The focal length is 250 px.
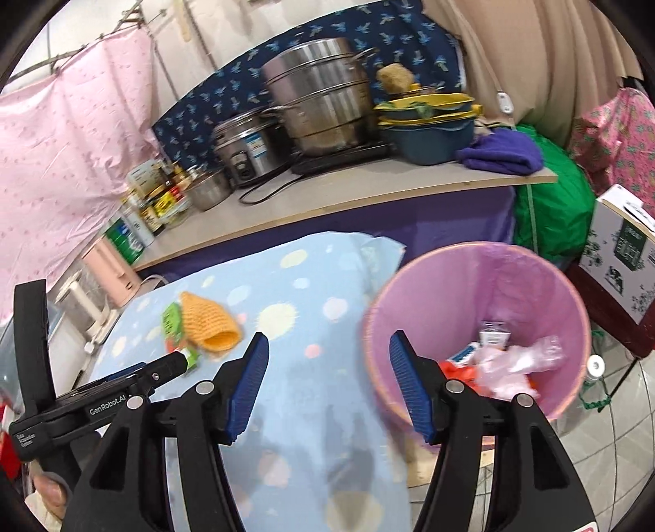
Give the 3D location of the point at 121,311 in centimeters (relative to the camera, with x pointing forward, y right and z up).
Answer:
(64.8, -71.5, -12.6)

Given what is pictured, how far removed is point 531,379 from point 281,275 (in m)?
0.389

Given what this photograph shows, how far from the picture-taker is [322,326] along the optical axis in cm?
31.0

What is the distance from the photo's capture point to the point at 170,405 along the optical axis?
2.60 inches

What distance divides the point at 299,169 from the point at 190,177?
0.703m

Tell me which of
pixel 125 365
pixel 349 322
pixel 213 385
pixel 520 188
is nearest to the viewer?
pixel 213 385

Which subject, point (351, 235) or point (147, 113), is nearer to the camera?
point (351, 235)

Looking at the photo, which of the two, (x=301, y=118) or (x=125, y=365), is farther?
(x=301, y=118)

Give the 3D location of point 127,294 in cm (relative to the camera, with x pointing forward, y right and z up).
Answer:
(68.3, -71.1, -7.0)

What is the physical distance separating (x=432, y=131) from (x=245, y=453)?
59.6cm

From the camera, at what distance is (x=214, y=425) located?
0.202 feet

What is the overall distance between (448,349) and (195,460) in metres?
0.363

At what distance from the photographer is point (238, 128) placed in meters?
0.702

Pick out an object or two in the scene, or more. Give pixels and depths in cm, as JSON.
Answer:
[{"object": "bin", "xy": [528, 278], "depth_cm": 24.9}]

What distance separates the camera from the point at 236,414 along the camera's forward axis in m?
0.069

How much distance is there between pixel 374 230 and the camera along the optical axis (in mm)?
592

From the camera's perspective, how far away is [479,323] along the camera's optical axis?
0.339m

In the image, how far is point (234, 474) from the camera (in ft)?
0.612
